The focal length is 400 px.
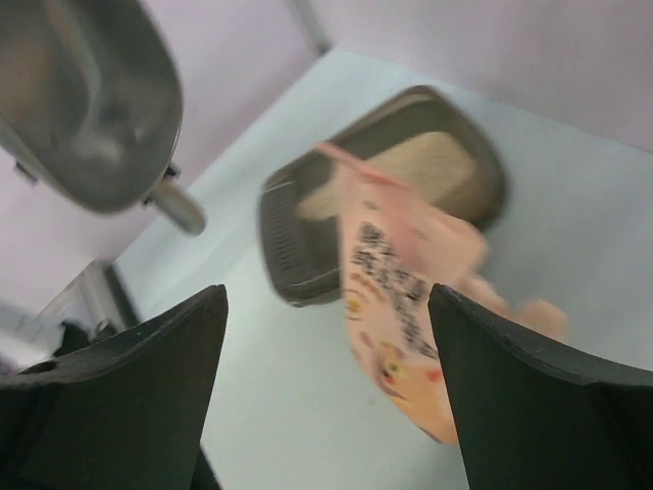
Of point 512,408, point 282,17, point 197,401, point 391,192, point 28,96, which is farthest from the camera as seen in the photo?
point 282,17

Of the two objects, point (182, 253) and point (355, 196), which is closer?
point (355, 196)

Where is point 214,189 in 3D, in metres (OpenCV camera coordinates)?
(-0.248, -0.124, 0.850)

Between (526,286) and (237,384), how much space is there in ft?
1.403

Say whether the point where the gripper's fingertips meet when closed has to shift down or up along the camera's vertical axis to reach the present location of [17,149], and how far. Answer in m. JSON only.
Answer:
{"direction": "up", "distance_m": 0.070}

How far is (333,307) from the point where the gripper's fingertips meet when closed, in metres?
0.447

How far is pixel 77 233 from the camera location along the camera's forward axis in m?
0.851

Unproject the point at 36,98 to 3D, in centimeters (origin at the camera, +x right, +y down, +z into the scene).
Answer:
(-15.7, -7.9, 21.0)

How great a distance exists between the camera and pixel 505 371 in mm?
86

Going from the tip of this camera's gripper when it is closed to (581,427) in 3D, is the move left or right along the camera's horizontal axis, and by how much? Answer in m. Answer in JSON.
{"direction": "right", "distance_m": 0.039}

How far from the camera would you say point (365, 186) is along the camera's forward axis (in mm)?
340

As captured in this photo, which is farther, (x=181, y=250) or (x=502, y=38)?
(x=181, y=250)

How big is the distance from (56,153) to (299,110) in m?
0.689

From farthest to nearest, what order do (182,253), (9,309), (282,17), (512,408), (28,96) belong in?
(282,17)
(182,253)
(9,309)
(28,96)
(512,408)

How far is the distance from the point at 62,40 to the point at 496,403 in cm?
26.0

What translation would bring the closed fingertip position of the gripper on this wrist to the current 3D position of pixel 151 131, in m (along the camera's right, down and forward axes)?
(-0.104, -0.085, 0.083)

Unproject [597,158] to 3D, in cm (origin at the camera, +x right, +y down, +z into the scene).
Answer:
(35.8, -11.9, 53.1)

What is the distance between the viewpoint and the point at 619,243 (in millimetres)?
469

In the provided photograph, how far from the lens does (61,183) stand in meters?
0.222

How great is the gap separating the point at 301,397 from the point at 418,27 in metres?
0.608

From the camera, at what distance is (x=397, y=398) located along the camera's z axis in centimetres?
41.0

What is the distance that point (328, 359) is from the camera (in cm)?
55.5

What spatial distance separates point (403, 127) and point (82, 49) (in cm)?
51.3

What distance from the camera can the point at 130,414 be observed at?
0.256 feet

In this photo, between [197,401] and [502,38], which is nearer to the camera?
[197,401]

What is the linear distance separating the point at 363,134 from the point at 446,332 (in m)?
0.555

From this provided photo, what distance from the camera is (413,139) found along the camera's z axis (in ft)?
2.211
